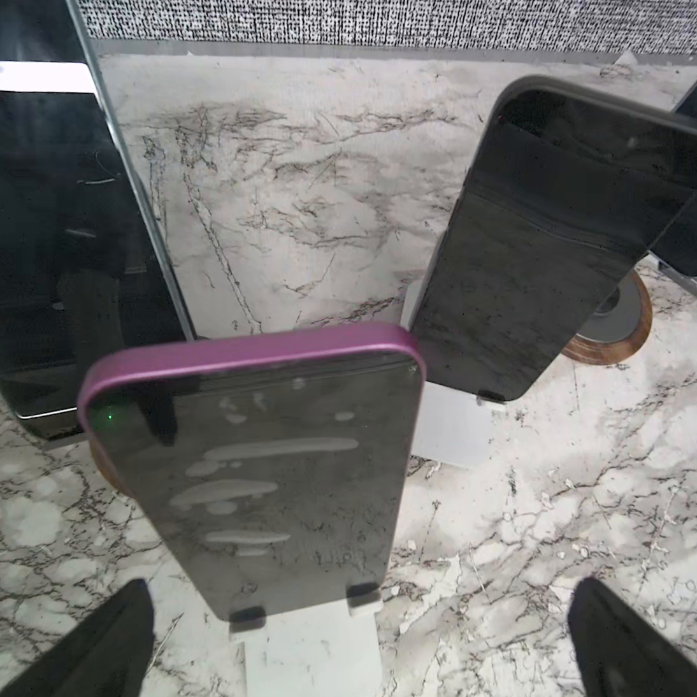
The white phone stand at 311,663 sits 148 millimeters from the gripper's fingertips.
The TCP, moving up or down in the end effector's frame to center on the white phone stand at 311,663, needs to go 131 millimeters down.
